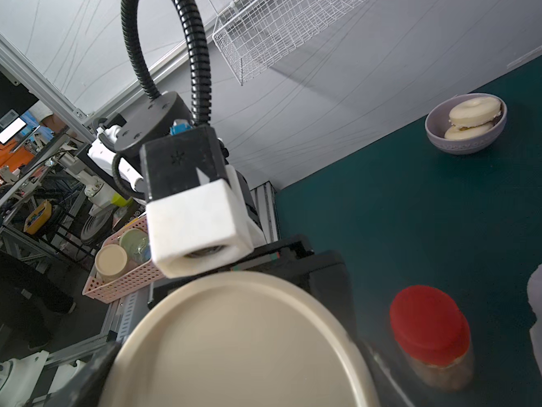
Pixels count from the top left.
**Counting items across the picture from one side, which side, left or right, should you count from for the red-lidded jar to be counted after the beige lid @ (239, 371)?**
left

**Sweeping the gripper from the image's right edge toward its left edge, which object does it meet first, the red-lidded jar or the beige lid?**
the red-lidded jar

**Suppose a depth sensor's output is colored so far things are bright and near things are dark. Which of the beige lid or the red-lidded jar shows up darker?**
the beige lid

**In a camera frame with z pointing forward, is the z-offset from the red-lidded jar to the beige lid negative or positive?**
negative

